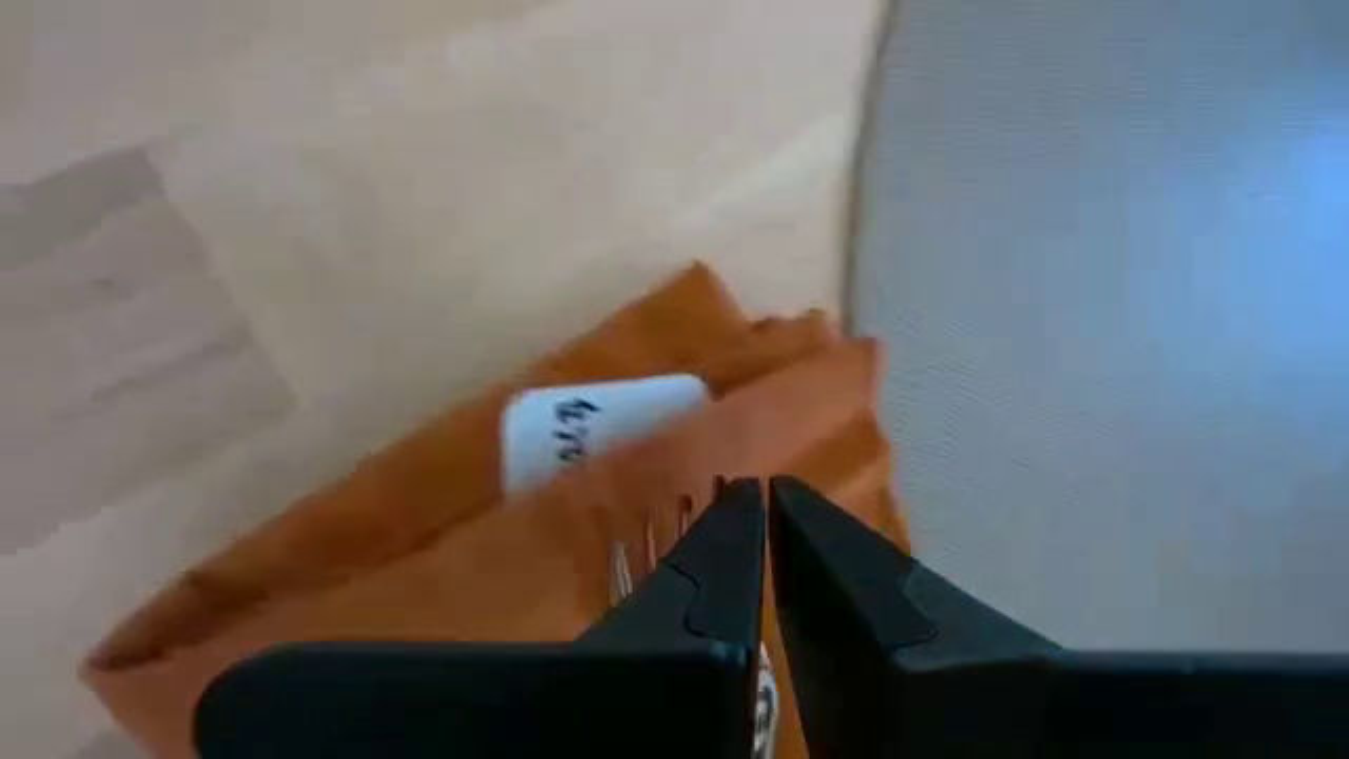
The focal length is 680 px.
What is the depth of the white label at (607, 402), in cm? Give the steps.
Real size ≈ 2.9 cm
Edges: (503, 450), (673, 373)
Size in pixels = √((673 − 503)² + (450 − 373)²) = 187 px
Depth = focal length × real size / size in pixels = 680 × 2.9 / 187 = 10.5 cm
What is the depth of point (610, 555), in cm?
9.9
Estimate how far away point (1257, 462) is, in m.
0.190
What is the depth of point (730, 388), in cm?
11.3
